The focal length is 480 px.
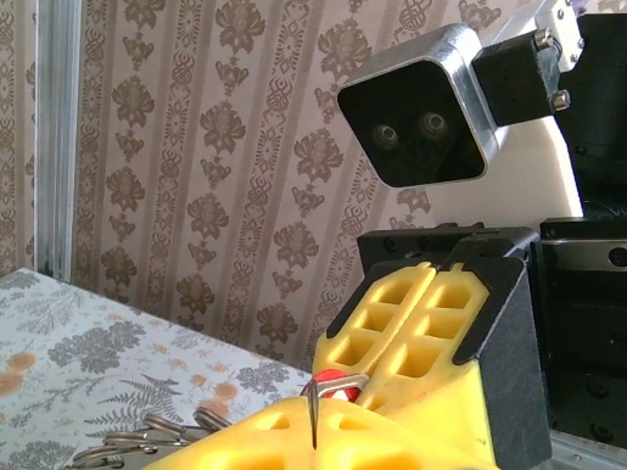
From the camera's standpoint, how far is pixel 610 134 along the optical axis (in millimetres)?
185

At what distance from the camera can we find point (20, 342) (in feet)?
1.94

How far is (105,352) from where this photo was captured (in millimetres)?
615

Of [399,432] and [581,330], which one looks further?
[581,330]

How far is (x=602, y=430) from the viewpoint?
0.14m

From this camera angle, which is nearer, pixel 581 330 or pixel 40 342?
pixel 581 330

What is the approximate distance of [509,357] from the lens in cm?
11.9

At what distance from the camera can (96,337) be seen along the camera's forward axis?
636 mm

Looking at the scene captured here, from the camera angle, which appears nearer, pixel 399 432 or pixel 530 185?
pixel 399 432

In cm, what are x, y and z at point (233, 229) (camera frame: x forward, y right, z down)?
(70.7, -12.0, -0.8)

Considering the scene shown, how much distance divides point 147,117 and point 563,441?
750 mm

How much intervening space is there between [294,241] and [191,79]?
26.5 cm

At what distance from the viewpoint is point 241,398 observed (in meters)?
0.60

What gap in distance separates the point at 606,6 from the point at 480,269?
534 millimetres

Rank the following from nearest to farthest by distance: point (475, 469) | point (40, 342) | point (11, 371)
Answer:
1. point (475, 469)
2. point (11, 371)
3. point (40, 342)

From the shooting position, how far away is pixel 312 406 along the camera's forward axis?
0.09 metres

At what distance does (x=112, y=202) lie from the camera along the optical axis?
746 mm

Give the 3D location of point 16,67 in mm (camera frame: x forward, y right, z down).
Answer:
(632, -400, -225)

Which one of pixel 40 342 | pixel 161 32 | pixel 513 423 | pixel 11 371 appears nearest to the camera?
pixel 513 423

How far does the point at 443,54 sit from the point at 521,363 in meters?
0.09

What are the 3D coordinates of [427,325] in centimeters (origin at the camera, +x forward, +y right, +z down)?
(12.8, 3.1, 2.5)

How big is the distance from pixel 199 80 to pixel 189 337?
0.36 metres

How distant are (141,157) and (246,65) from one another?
0.22 meters
